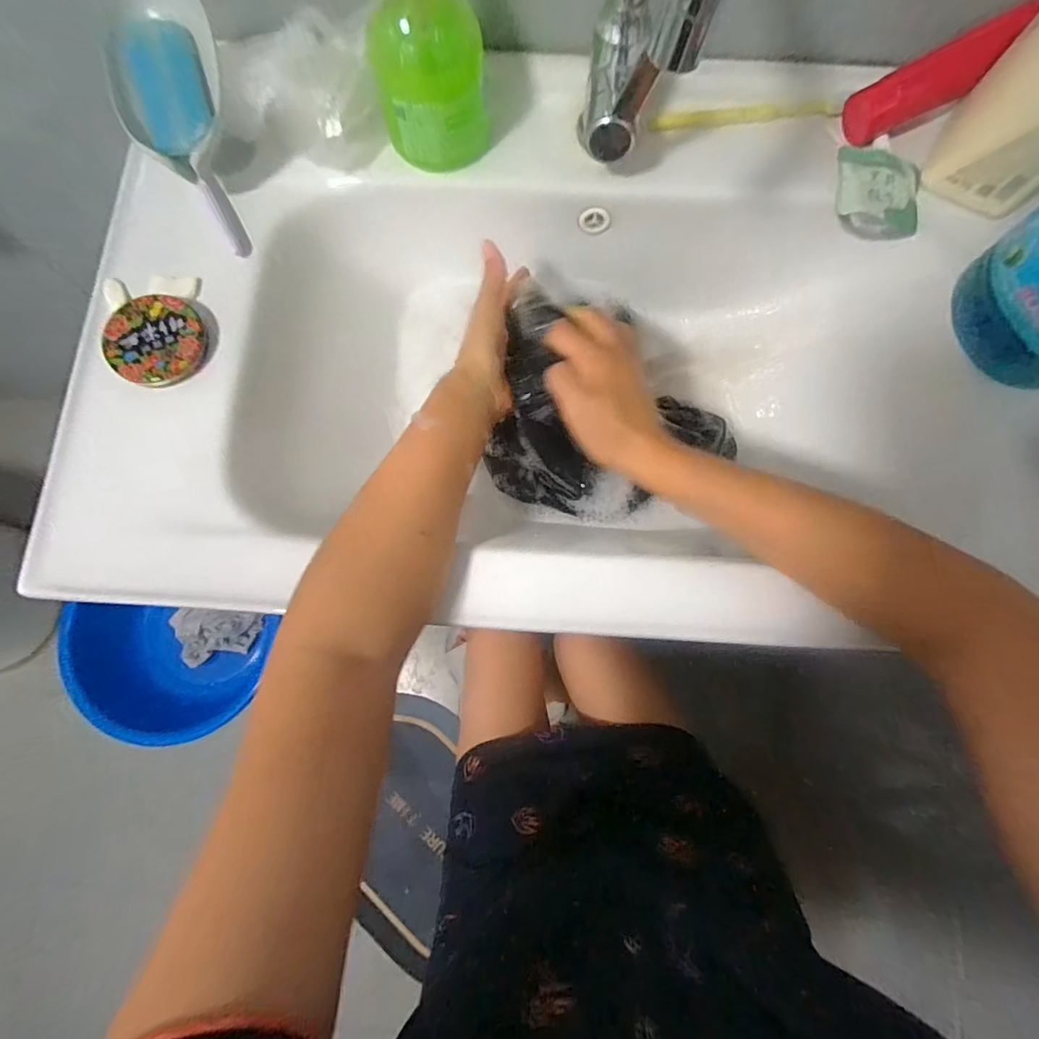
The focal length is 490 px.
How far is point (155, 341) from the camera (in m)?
0.370
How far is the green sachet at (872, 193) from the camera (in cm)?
40.3
